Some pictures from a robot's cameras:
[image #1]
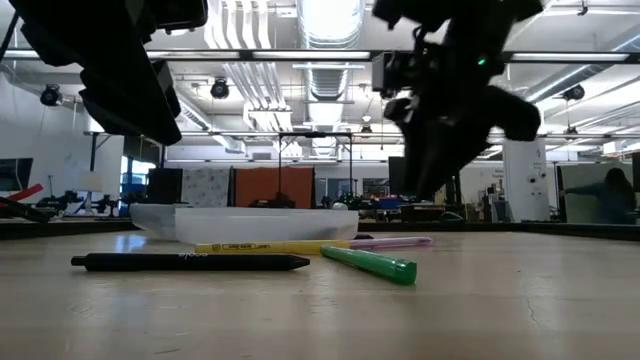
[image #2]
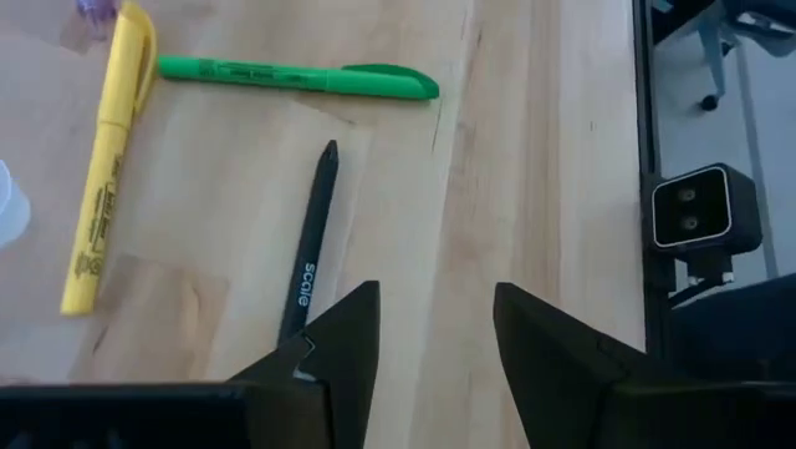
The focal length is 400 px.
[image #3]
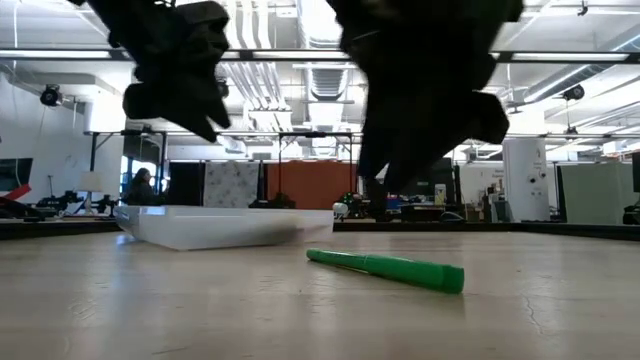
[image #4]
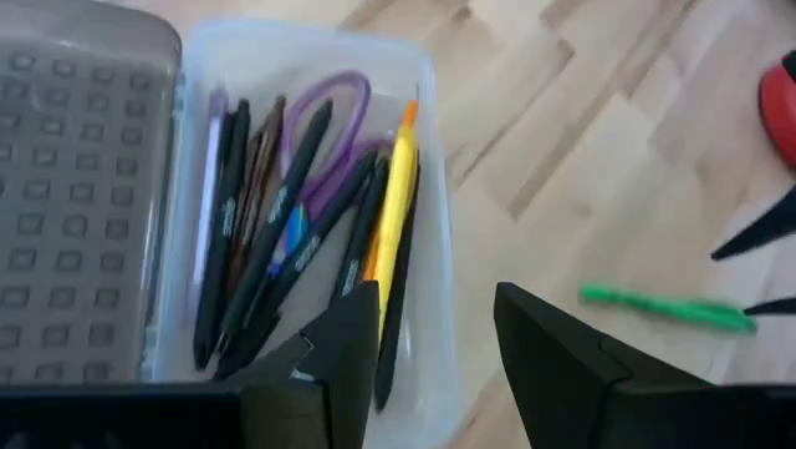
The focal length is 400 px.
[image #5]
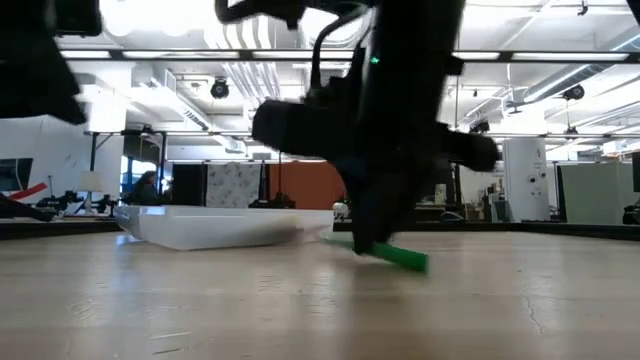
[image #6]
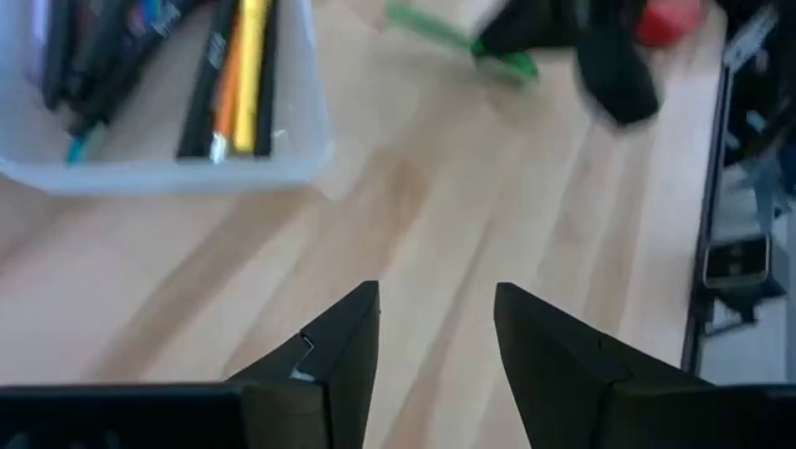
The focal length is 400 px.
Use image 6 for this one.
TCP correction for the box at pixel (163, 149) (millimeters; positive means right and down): -131, -24
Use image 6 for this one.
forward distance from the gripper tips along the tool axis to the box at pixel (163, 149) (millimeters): 108
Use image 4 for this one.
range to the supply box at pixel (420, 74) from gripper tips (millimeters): 207
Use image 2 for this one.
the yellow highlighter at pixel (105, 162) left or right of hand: left
